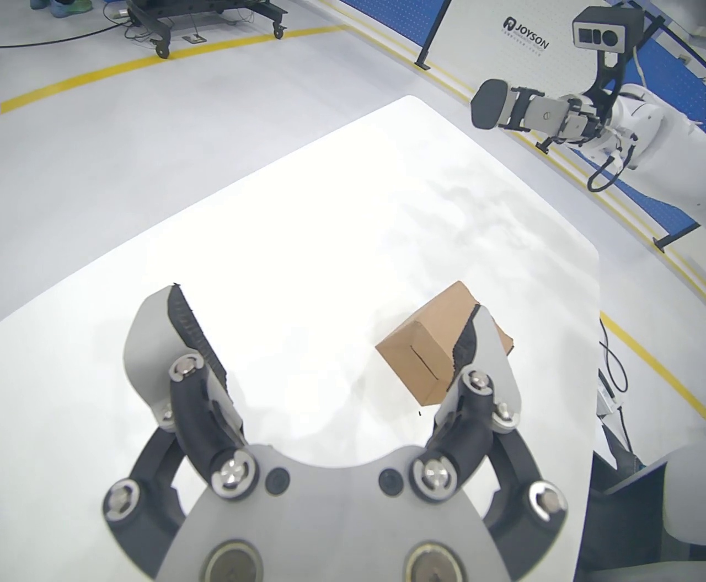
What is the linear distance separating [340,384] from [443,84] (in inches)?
130.73

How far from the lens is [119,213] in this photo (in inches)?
36.35

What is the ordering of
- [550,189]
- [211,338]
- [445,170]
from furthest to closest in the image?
[550,189], [445,170], [211,338]

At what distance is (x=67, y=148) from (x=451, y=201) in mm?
1470

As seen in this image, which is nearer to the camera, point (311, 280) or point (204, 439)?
point (204, 439)

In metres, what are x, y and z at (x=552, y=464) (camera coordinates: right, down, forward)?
(0.263, 0.206, 0.303)

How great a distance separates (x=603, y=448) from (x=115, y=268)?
42.09 inches

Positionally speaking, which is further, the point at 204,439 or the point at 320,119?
the point at 320,119

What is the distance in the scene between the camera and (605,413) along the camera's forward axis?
3.596 ft

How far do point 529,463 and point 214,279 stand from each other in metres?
0.275

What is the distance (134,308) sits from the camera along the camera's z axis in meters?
0.231

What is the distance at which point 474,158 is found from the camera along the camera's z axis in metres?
0.586

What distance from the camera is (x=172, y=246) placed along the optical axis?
0.884 ft

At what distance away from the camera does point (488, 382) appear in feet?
0.271

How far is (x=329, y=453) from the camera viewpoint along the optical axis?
23.0cm

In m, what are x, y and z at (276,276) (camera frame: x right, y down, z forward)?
(-0.068, -0.022, 0.294)

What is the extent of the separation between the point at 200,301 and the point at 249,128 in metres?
1.437

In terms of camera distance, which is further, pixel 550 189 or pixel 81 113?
pixel 550 189

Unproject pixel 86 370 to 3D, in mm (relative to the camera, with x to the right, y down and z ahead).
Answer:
(-198, 59, 197)

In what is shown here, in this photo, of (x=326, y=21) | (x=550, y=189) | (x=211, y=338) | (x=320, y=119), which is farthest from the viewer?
(x=326, y=21)

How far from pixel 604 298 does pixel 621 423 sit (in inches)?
33.65

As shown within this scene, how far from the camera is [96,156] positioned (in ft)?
3.294

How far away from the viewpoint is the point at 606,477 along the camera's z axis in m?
0.587
